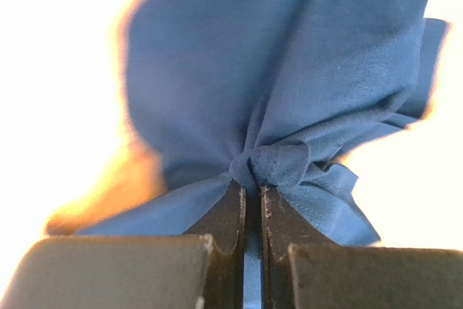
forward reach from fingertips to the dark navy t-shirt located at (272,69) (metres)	0.062
